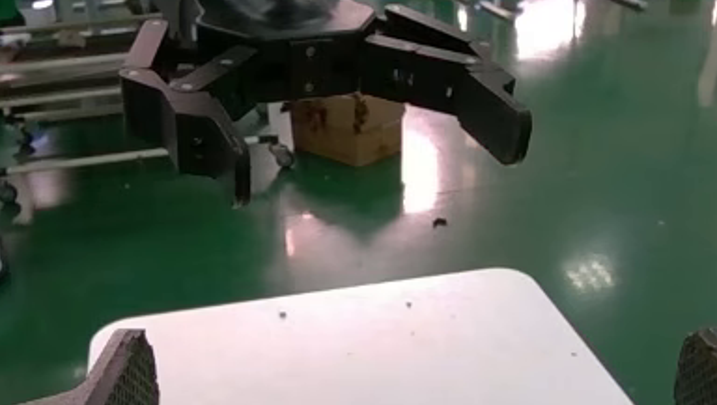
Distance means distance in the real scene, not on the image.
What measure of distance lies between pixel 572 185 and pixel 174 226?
4.202ft

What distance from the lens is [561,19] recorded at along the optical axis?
15.127 feet

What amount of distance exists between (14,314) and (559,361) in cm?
168.8

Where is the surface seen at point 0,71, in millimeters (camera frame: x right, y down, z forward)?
(-1115, -401, 2605)

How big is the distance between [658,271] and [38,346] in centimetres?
160.8

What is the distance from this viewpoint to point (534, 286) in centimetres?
97.3

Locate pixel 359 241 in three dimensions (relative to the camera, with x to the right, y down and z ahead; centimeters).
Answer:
(0.2, 11.9, 239.6)

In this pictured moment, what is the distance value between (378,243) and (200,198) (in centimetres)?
69.6

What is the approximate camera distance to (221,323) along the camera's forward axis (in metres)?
0.925

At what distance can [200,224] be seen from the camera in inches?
100.48

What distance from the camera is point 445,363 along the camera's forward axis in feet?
2.784

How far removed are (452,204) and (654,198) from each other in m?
0.627

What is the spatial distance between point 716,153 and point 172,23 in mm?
2813

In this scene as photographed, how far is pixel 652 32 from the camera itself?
13.961 feet

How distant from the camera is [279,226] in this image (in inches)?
98.78

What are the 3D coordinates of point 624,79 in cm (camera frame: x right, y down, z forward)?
(115.6, -52.7, 363.2)

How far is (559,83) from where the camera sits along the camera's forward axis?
143.27 inches

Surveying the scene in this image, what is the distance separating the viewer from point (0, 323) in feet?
6.749
